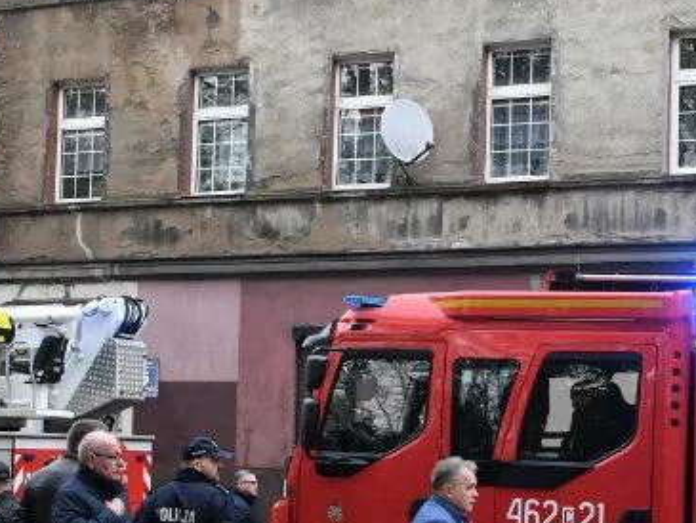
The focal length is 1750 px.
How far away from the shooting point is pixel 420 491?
1115 centimetres

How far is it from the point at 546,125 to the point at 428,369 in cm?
1142

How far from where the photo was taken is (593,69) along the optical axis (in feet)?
71.9

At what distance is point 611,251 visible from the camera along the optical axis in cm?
2144

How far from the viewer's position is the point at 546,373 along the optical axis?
429 inches

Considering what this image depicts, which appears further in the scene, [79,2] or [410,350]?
[79,2]

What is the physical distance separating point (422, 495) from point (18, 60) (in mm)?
16780

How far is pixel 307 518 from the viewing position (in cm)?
1153

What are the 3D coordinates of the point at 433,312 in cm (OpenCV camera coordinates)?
(56, 33, 1140)

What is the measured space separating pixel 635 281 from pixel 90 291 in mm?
15153

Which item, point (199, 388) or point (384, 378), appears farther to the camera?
point (199, 388)

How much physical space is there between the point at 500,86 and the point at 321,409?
11.7 meters

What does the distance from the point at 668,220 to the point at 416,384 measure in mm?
10563

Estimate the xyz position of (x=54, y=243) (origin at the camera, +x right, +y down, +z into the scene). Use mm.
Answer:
(-4247, -257, 25664)

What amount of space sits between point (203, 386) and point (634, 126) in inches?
270

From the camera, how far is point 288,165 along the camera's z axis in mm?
23898

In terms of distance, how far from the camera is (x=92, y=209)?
83.0 feet

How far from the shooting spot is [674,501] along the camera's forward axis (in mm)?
10391

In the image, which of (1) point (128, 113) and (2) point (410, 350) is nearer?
(2) point (410, 350)

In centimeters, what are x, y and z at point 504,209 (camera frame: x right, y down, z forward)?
(200, -67, 2223)

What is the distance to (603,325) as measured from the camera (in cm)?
1082
